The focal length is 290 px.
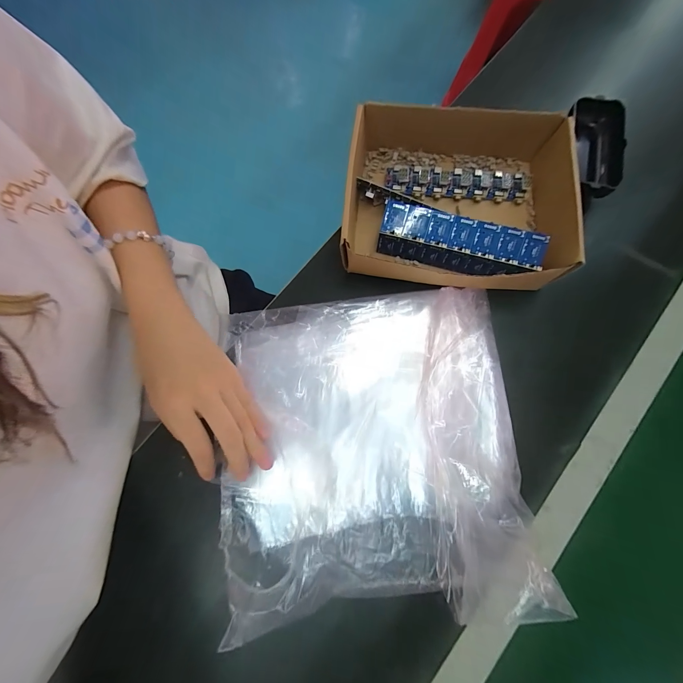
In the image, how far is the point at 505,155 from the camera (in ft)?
1.041

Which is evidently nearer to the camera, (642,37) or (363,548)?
(363,548)

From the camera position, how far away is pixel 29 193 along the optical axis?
17.9 centimetres

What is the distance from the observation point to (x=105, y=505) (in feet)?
0.776

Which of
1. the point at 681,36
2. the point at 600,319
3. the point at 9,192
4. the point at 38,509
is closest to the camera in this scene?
the point at 9,192

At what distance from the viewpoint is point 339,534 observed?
244 millimetres

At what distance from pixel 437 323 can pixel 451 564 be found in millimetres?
191

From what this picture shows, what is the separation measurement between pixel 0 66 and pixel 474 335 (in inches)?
15.04

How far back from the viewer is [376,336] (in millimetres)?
278

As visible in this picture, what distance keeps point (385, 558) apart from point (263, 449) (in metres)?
0.133

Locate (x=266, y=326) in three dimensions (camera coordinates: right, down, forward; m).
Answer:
(-0.075, -0.015, 0.288)

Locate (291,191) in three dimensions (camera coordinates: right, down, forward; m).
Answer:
(-0.348, -1.036, 2.007)

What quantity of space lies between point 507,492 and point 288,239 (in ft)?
7.262

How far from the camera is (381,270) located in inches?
10.68

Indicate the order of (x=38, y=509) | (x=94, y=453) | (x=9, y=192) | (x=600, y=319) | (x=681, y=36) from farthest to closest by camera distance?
(x=681, y=36)
(x=600, y=319)
(x=94, y=453)
(x=38, y=509)
(x=9, y=192)

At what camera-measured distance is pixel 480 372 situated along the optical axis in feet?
0.837

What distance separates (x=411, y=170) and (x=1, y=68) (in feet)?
1.037

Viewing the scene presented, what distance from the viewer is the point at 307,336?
284mm

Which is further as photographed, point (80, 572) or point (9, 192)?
point (80, 572)

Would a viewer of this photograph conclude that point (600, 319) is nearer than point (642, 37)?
Yes

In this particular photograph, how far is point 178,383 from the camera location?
0.222m

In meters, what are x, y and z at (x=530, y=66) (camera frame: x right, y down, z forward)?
(0.404, -0.589, 0.623)

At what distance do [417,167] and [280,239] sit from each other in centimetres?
215.9
